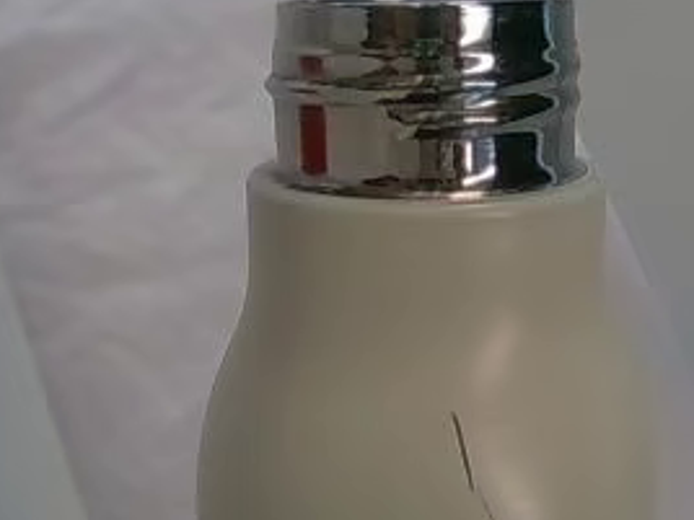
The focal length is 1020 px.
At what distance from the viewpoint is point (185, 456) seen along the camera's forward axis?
0.550m

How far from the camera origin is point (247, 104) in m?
0.594

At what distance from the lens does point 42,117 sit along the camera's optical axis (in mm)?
613

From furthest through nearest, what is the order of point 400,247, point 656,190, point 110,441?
point 656,190 → point 110,441 → point 400,247

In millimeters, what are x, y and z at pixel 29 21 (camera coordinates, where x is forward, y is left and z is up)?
(630, 189, 141)

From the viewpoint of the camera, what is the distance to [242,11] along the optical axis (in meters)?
0.609

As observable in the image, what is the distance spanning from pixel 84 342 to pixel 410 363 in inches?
18.79

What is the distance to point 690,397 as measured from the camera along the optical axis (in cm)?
51.6

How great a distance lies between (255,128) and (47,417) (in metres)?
0.202

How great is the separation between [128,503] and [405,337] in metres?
0.459

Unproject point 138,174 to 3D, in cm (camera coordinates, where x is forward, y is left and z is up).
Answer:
(59.5, 11.9, 4.8)

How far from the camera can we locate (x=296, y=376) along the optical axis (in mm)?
131

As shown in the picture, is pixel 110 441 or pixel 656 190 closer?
pixel 110 441

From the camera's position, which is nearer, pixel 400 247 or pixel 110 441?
pixel 400 247

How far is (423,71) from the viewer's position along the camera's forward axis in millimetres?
121

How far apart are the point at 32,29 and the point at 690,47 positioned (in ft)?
1.385

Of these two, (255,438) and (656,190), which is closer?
(255,438)

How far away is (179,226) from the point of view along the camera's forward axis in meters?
0.583

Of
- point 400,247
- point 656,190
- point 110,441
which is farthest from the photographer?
point 656,190

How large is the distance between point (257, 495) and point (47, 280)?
1.573 ft

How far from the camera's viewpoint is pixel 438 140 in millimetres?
122

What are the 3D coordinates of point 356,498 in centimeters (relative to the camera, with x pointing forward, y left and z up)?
(12.7, -0.1, -3.0)
